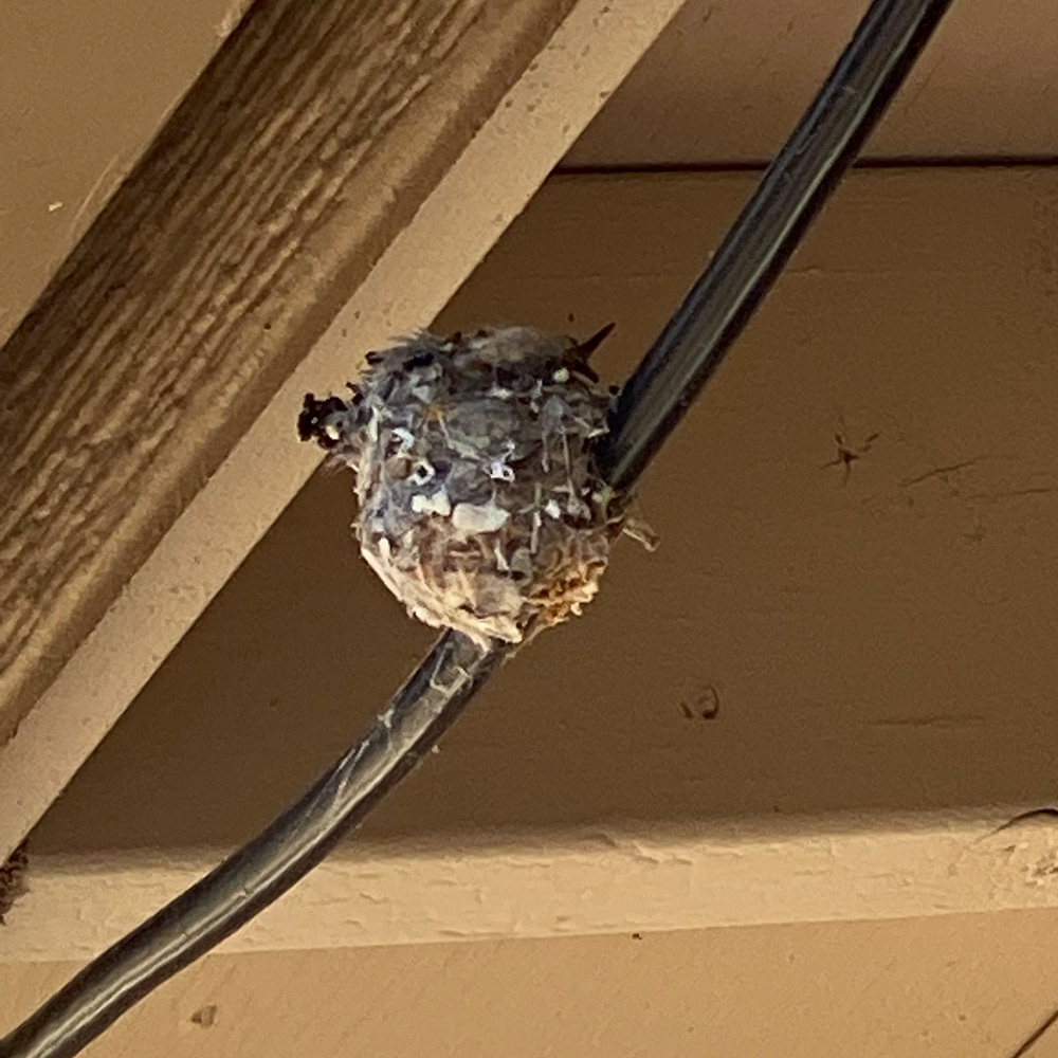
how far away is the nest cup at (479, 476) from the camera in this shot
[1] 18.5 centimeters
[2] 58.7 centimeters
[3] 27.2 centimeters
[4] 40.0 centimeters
4
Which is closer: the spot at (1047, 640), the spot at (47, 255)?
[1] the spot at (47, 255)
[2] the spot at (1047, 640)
1
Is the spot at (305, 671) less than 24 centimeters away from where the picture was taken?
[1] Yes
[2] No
2
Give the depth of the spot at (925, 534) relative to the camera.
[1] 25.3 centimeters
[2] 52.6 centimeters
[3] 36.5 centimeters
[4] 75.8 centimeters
2
